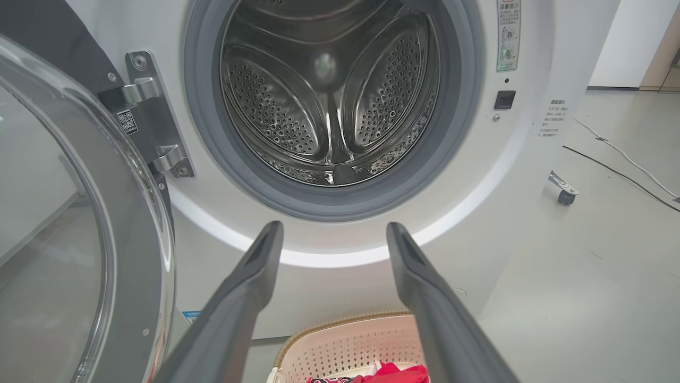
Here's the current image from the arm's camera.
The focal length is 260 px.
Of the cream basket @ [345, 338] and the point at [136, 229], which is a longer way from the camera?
the cream basket @ [345, 338]

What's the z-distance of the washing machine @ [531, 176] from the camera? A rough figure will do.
34 cm

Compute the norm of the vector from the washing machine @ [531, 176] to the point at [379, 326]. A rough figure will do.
31 cm

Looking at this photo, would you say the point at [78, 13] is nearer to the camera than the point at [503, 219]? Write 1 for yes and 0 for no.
1

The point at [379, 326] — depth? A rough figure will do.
42 cm

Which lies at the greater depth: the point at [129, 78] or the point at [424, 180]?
the point at [424, 180]

